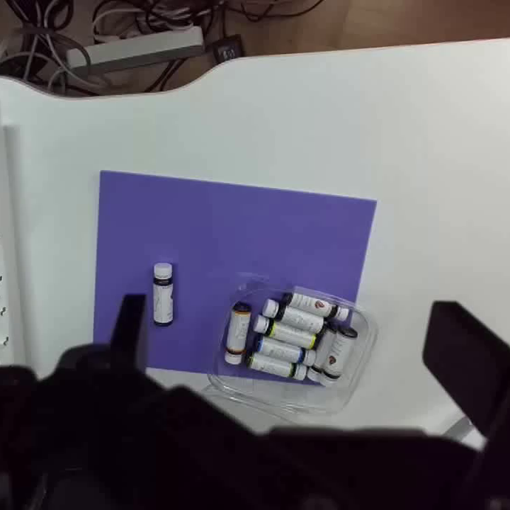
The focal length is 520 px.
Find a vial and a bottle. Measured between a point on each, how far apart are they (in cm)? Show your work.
Vial: pixel (163, 271), depth: about 62.5 cm
Bottle: pixel (289, 316), depth: about 63.3 cm
Difference in the image plane: about 16.3 cm
Depth difference = 63.3 - 62.5 = 0.8 cm
Total distance = sqrt(difference in the image plane^2 + depth difference^2) = sqrt(16.3^2 + 0.8^2) = 16.3 cm
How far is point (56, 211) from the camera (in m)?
0.625
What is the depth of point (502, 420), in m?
0.091
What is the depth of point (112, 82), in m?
1.252
